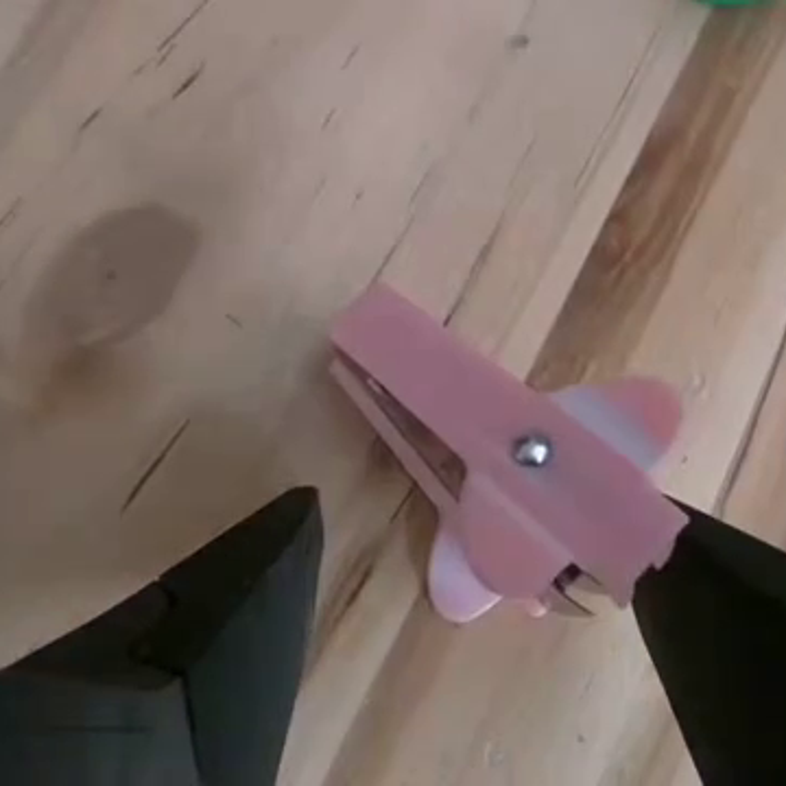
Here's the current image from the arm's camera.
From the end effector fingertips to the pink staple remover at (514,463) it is 2.4 cm.
